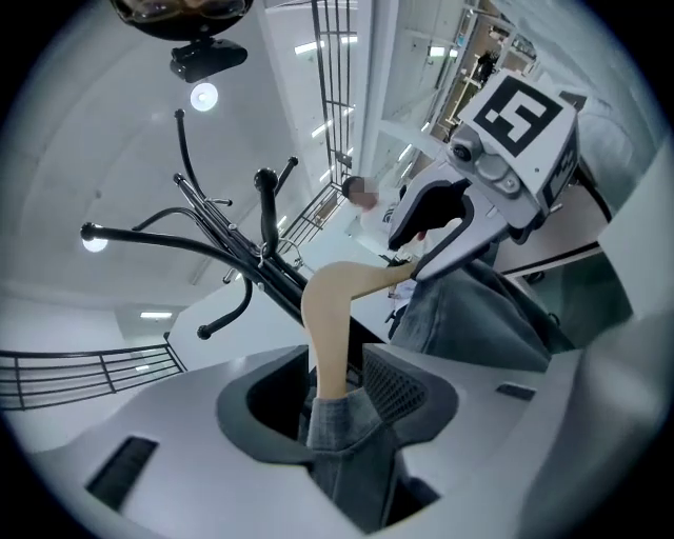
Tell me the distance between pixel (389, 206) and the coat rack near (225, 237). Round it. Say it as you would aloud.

one hundred twenty-four centimetres

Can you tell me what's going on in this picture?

Two grippers hold a wooden hanger with denim clothing on it near a black coat rack, with a person in the background of a bright indoor space.

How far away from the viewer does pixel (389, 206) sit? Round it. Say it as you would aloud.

one hundred twenty-one centimetres

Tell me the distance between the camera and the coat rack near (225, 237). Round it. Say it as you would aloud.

twenty-two centimetres

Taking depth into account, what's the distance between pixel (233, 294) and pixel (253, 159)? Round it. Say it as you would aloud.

three hundred ninety centimetres

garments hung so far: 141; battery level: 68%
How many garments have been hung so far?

So far, 141 garments have been hung.

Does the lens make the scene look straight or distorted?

The picture is strongly distorted by a fisheye lens, with dark corners around a round view.

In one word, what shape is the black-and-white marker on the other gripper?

Square

